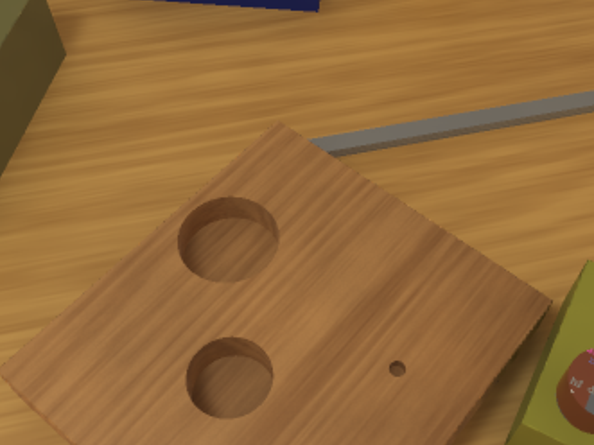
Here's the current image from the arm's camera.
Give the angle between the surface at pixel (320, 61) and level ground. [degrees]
about 0°
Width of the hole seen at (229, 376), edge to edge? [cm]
about 3.2 cm
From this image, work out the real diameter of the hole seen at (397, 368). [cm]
about 0.6 cm
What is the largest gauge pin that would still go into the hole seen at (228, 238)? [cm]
about 4.2 cm
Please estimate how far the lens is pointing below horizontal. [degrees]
about 57°
